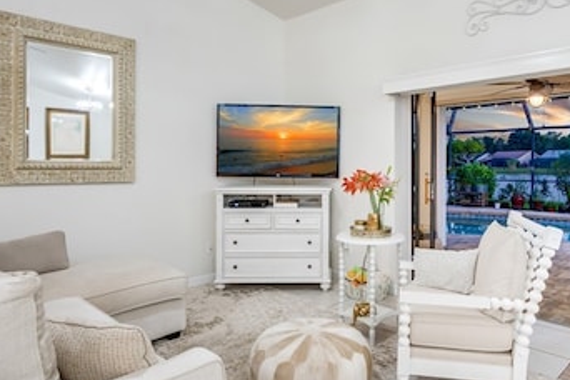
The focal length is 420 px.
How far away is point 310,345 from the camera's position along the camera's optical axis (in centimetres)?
217

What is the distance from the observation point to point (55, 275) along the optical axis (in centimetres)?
307

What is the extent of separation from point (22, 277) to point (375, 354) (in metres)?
2.16

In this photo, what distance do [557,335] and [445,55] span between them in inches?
92.8

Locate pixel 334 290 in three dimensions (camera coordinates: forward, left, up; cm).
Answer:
(413, -51, -96)

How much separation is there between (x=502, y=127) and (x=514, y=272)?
828 cm

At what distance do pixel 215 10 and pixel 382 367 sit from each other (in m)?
3.72

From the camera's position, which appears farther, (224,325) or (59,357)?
(224,325)

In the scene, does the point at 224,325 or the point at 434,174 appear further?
the point at 434,174

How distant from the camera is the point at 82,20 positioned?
148 inches

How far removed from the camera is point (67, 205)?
3.84 metres

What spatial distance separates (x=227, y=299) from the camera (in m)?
4.00

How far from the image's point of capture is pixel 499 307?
1.85 metres

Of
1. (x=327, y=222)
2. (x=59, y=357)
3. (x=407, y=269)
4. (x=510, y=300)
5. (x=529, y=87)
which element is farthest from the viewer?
(x=529, y=87)

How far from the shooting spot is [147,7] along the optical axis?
13.4ft

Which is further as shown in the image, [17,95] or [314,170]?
[314,170]

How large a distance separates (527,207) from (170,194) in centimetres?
851

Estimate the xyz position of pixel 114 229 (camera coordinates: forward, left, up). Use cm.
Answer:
(405, 146, -33)

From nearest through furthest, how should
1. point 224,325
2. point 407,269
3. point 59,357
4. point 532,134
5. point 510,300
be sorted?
1. point 59,357
2. point 510,300
3. point 407,269
4. point 224,325
5. point 532,134

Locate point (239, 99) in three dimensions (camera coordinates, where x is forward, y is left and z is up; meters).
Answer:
(4.67, 0.46, 1.00)

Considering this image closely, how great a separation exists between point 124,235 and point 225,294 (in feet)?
3.46

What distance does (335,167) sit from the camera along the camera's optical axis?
433 centimetres

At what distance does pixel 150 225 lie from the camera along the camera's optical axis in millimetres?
4242
